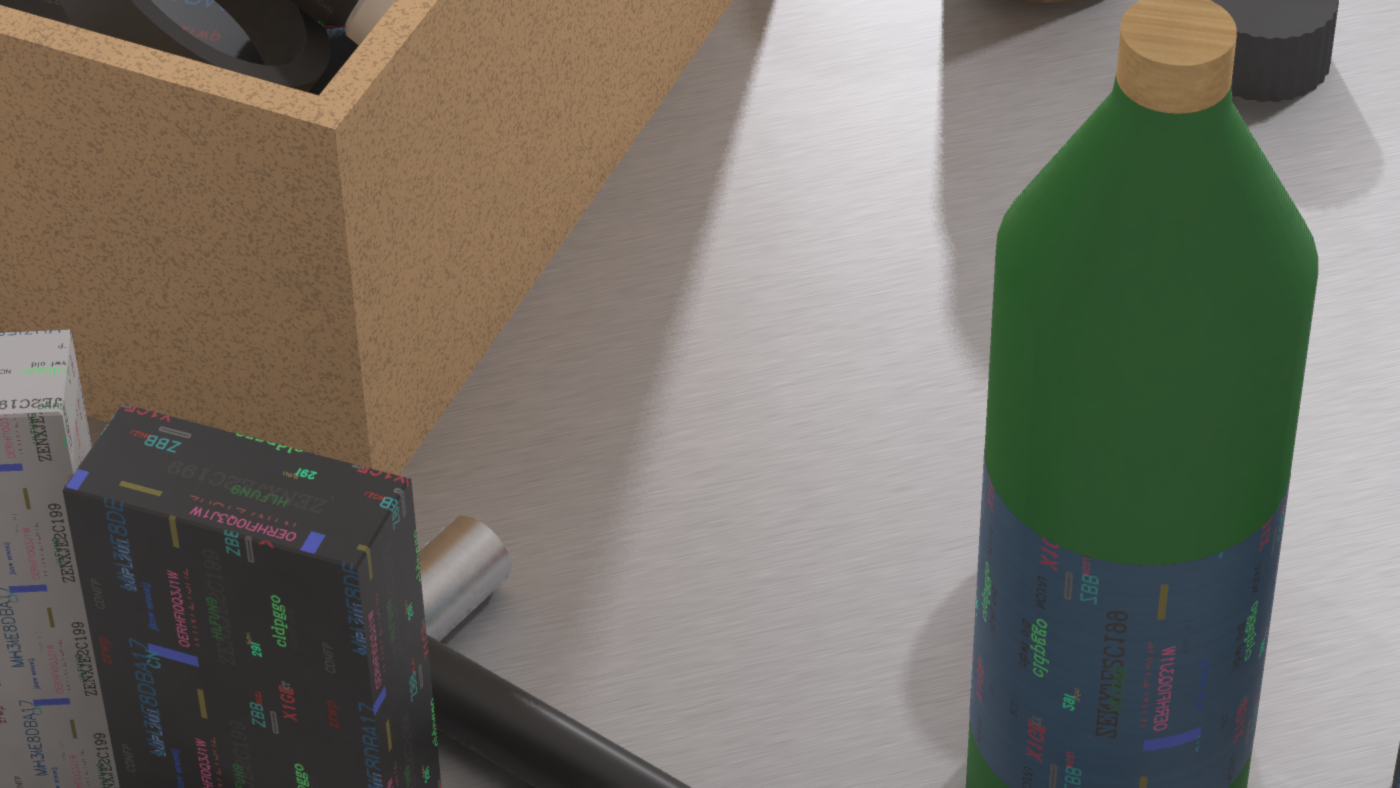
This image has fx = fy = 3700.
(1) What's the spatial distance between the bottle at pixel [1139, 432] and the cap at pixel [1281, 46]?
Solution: ~1.4 feet.
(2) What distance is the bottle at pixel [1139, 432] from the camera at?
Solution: ~3.3 feet.
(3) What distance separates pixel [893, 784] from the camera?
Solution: ~3.9 feet.
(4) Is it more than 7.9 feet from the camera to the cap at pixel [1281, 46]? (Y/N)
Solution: N.
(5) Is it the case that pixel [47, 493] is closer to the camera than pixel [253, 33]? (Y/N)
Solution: Y.
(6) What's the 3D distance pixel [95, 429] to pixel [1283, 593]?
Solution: ~1.4 feet.
